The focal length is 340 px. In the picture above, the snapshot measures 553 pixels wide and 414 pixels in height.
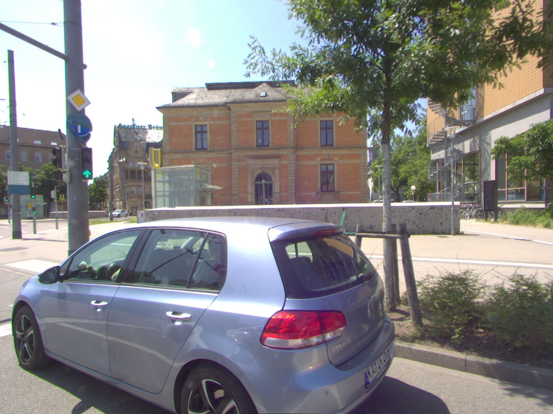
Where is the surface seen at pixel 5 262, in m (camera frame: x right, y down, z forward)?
(-8.65, 1.71, 10.85)

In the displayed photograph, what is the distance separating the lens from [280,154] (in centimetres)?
3239

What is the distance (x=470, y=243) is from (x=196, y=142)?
91.1ft

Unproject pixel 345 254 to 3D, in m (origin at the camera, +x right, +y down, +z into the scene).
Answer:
(0.60, 0.40, 2.95)

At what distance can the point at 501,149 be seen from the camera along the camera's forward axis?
1981cm

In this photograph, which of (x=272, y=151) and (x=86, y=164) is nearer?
(x=86, y=164)

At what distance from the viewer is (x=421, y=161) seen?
6351cm

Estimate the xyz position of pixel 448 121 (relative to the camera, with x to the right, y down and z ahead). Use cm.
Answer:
(242, -116, 477)

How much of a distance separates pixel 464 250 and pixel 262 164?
79.4ft

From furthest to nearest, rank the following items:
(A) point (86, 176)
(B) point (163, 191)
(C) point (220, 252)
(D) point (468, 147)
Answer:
(D) point (468, 147) → (B) point (163, 191) → (A) point (86, 176) → (C) point (220, 252)

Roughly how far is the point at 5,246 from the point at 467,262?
18373mm

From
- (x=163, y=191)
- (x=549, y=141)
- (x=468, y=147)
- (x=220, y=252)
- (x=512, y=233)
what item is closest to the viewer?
(x=220, y=252)

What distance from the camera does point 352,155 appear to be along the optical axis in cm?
3271

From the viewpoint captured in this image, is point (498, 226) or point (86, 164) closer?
point (86, 164)

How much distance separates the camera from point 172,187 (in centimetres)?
2467

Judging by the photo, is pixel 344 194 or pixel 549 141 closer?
pixel 549 141

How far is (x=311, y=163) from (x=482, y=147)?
564 inches

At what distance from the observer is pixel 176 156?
111 ft

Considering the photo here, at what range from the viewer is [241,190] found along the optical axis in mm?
32665

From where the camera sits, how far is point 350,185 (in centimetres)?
3271

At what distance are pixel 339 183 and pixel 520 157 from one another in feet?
51.0

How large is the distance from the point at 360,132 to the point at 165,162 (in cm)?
3187

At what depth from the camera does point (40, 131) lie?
80612 millimetres
